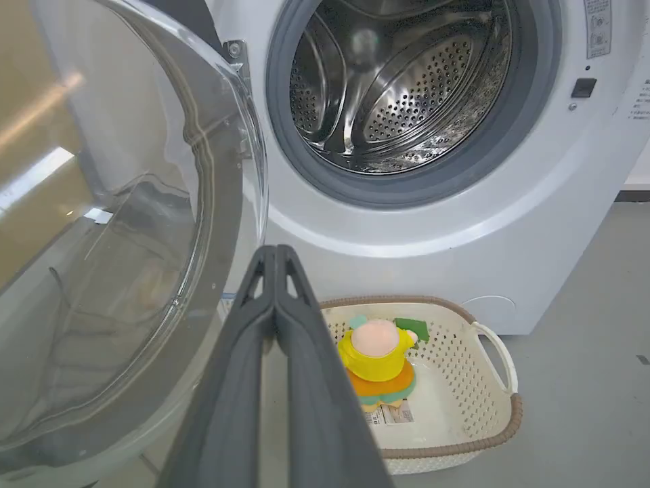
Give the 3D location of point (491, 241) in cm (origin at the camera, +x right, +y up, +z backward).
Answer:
(24.7, 0.4, -53.0)

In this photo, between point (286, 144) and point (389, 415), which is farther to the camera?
point (389, 415)

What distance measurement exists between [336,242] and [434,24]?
0.502 m

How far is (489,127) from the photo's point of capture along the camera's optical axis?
470 mm

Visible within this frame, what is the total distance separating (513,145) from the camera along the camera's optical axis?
45.5 cm

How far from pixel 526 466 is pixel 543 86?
53.6 cm

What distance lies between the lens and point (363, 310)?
584 mm

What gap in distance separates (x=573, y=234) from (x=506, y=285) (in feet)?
0.407

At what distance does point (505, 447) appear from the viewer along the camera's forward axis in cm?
54.8

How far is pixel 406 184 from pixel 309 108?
38.2cm

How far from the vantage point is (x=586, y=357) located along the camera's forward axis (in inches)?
26.79

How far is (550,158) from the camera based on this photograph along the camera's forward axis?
0.466 m

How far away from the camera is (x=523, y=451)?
1.785 ft

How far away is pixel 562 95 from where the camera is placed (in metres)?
0.416

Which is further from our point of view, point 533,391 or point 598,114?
point 533,391

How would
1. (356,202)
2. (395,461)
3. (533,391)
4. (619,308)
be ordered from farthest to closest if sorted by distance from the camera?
(619,308)
(533,391)
(356,202)
(395,461)

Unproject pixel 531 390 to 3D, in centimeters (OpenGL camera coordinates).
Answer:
(36.0, -25.8, -62.5)

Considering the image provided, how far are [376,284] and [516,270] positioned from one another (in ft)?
0.724

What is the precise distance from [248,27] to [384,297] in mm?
448

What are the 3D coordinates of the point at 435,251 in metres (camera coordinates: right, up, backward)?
(0.170, -0.012, -0.541)

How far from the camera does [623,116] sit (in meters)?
0.414

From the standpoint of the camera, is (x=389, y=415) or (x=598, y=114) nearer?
(x=598, y=114)

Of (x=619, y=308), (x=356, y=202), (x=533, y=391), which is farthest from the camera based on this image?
(x=619, y=308)
